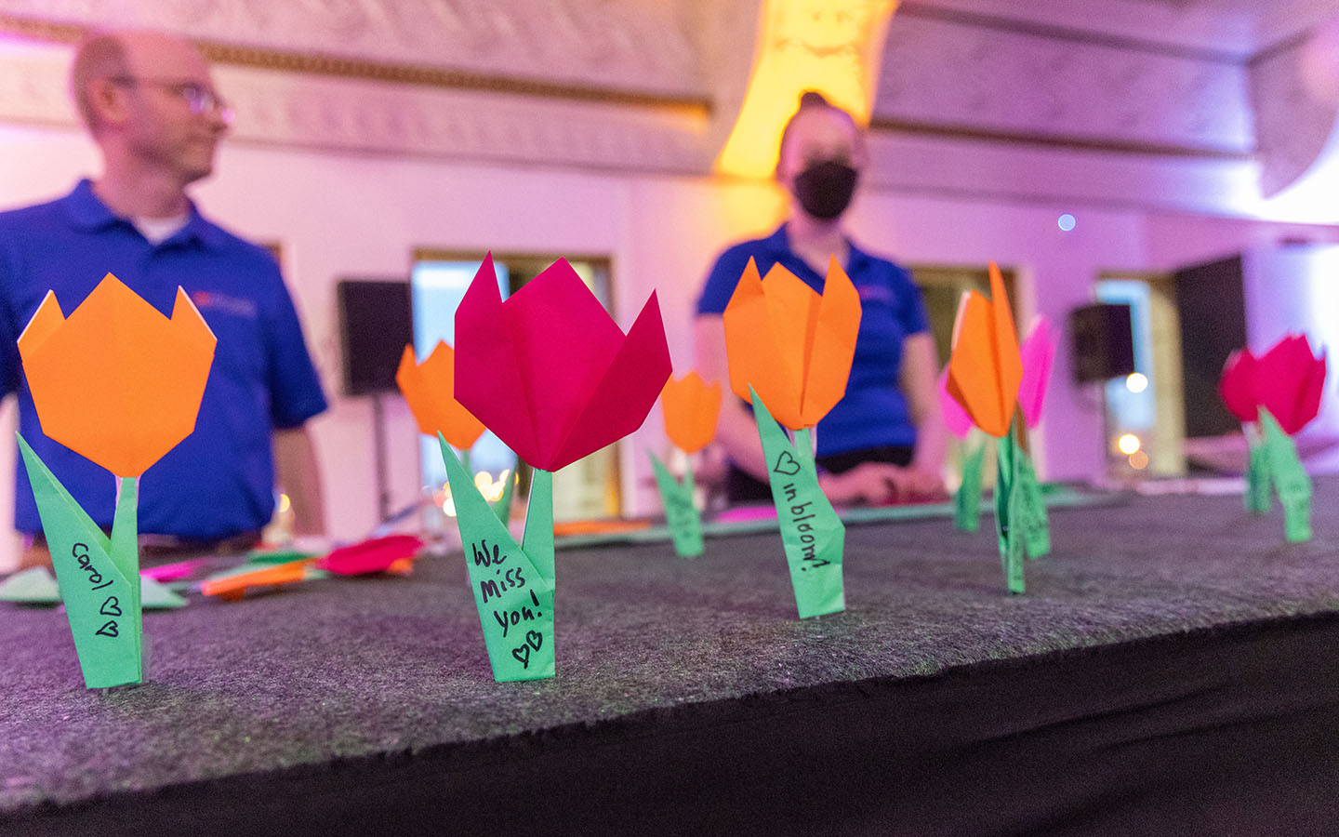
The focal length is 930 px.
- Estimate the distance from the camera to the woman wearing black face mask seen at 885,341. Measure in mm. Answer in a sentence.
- The woman wearing black face mask seen at 885,341 lies at roughly 1458 mm from the camera.
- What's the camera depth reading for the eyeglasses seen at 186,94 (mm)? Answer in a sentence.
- From where the picture was taken, the eyeglasses seen at 186,94 are about 1271 mm away.
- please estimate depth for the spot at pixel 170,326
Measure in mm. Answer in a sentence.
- From where the picture was taken, the spot at pixel 170,326 is about 510 mm away.
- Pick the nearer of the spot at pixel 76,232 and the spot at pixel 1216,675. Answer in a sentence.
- Between the spot at pixel 1216,675 and the spot at pixel 76,232, the nearer to the camera turns out to be the spot at pixel 1216,675.
